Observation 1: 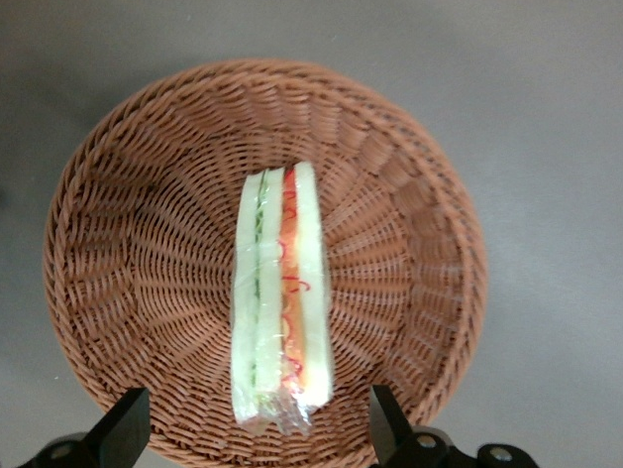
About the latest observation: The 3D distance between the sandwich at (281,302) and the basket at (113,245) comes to 15 cm.
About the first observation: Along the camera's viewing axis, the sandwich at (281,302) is 20 cm out.
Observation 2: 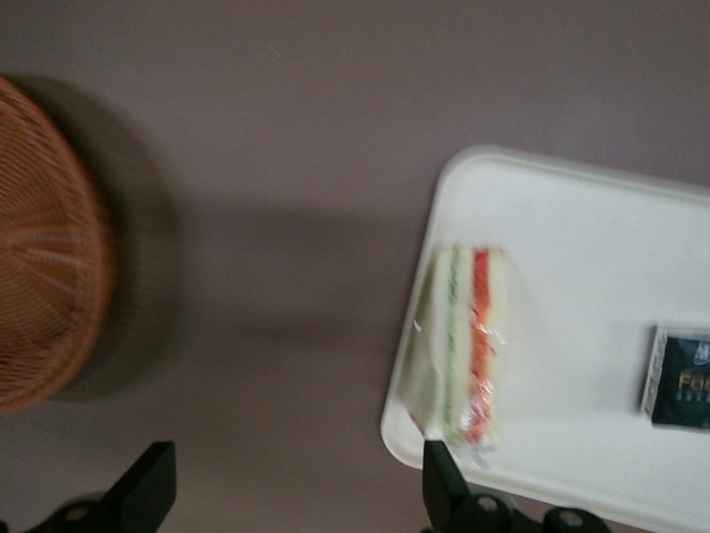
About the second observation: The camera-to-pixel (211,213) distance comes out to 36 cm.
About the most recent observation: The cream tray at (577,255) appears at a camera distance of 33 cm.
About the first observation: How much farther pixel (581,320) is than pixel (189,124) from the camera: 5 cm.
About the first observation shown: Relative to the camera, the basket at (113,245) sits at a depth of 28 cm.
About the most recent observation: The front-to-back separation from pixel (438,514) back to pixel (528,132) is 21 cm.
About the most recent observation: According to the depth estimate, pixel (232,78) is 34 cm from the camera.
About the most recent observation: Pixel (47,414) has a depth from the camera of 42 cm.
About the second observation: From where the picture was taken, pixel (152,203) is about 37 cm away.
